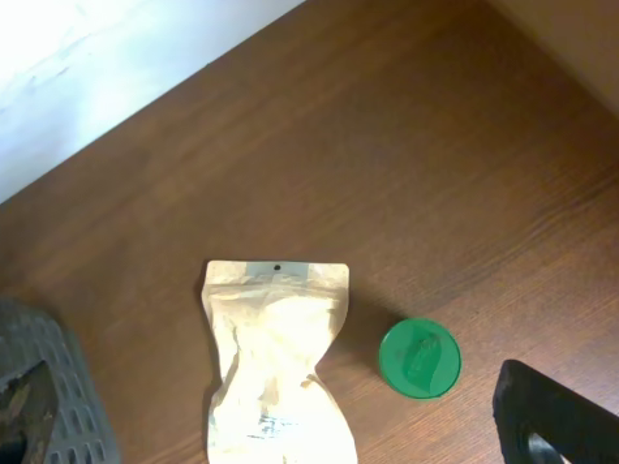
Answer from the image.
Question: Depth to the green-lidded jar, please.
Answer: 0.347 metres

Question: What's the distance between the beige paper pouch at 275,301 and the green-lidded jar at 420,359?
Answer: 0.150 metres

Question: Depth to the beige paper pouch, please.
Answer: 0.431 metres

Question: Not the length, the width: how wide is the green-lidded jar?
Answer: 0.064 metres

